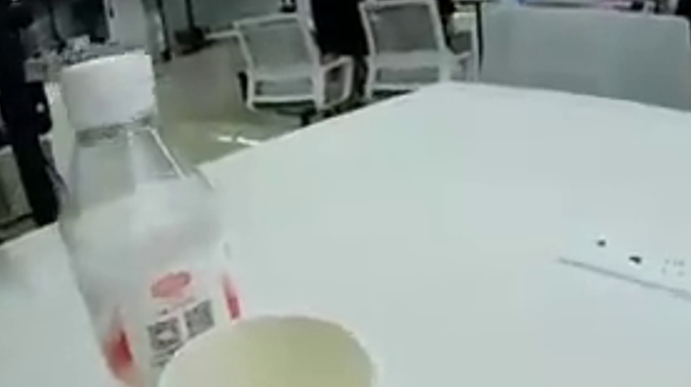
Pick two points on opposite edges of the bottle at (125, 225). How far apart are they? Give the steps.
Actual span ≈ 5.4 cm
Endpoints: (65, 244), (213, 198)
Span in the image = √((213 − 65)² + (244 − 198)²) = 155 px
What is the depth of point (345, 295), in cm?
34.4
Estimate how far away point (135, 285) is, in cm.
16.3
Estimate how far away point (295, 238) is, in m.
0.44
